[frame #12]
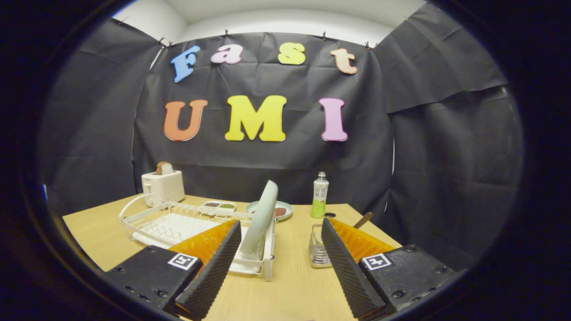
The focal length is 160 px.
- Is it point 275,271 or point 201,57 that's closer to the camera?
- point 275,271
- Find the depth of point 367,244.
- roughly 8.8 cm
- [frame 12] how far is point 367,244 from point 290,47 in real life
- roughly 133.4 cm
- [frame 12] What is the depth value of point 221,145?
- roughly 90.7 cm
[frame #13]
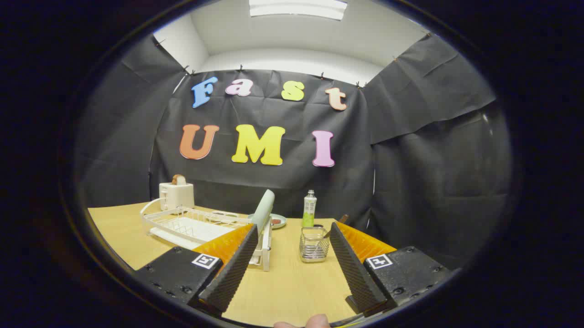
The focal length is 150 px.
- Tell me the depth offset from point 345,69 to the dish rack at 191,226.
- roughly -94.2 cm
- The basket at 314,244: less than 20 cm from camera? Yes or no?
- no
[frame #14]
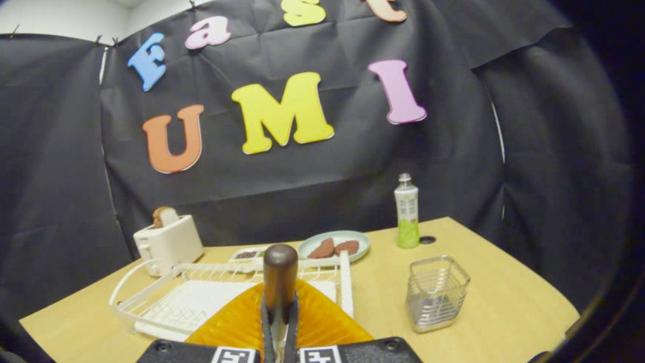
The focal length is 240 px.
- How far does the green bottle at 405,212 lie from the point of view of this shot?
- roughly 58.8 cm
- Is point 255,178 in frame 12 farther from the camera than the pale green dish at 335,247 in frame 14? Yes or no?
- yes
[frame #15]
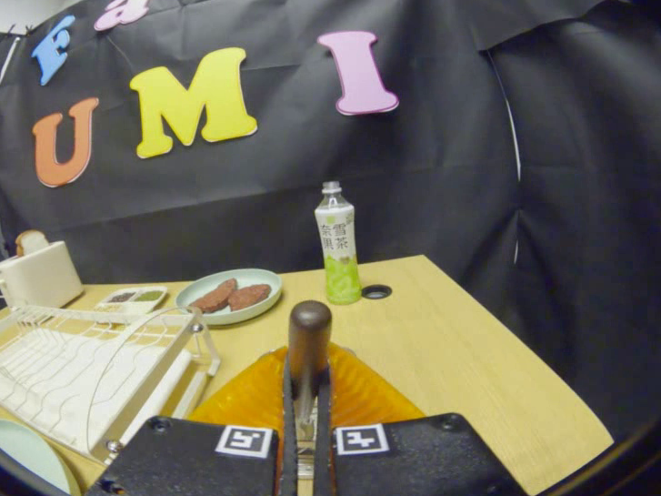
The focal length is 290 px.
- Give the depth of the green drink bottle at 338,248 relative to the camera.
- roughly 44.2 cm
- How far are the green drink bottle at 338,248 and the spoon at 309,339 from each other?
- roughly 34.8 cm
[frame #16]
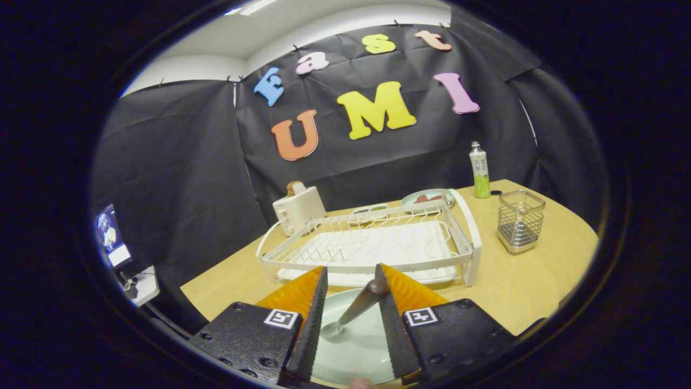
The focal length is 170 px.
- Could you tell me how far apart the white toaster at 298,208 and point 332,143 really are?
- roughly 48.7 cm
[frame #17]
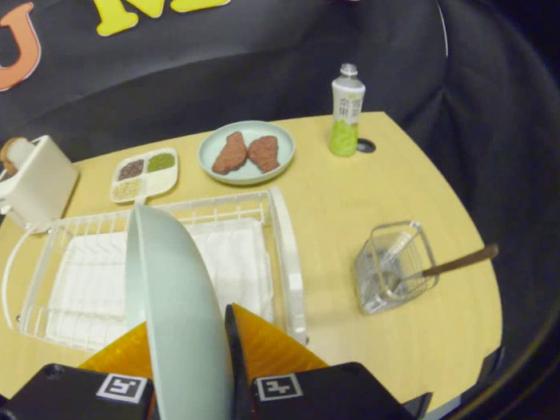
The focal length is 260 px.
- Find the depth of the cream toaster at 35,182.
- roughly 35.4 cm
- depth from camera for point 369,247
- roughly 31.2 cm
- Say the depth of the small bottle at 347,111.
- roughly 44.6 cm
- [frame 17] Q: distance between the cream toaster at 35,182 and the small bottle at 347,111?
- roughly 66.1 cm
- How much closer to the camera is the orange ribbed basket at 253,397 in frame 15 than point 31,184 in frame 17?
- 24.8 cm
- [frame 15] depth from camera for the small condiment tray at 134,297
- roughly 54.4 cm
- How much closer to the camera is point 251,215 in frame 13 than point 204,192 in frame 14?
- 13.1 cm
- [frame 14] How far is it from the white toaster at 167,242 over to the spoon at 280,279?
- roughly 60.3 cm
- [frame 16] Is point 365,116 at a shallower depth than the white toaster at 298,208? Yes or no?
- no
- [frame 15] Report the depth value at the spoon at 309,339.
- roughly 9.6 cm
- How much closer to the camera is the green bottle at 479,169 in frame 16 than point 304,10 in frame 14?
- 38.6 cm
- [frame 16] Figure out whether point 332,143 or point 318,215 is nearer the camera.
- point 318,215
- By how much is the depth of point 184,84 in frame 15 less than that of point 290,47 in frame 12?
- 32.7 cm
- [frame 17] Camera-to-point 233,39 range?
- roughly 51.9 cm
